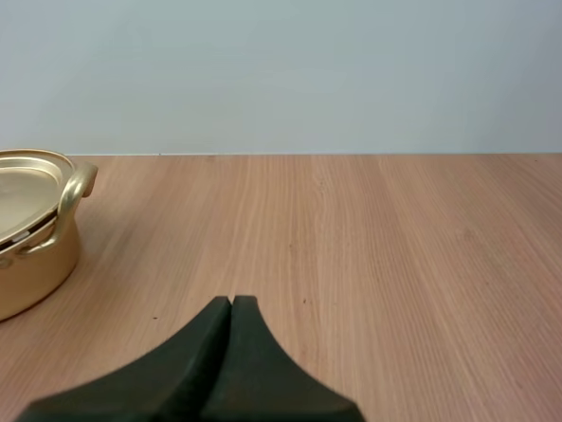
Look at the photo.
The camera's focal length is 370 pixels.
1. What's the as-the-crow-flies distance from pixel (132, 138) to pixel (105, 338) (millimetres)? A rough figure will do. Return JSON.
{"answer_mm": 295}
2. What's the as-the-crow-flies distance from pixel (190, 175) to pixel (416, 84) (millimetres)? A rough figure will do. Return JSON.
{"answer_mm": 286}
3. What's the as-the-crow-flies distance from pixel (134, 9) to pixel (488, 412) (millimetres)? A rough figure will do. Return JSON.
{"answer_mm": 466}
4. Can you tell how far pixel (488, 412) is from the camera (millimetres)? A rough figure will do. Return JSON.
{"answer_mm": 209}
5. depth of pixel (416, 84)
I need it in millimetres. A rough figure will do. Return JSON.
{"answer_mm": 425}
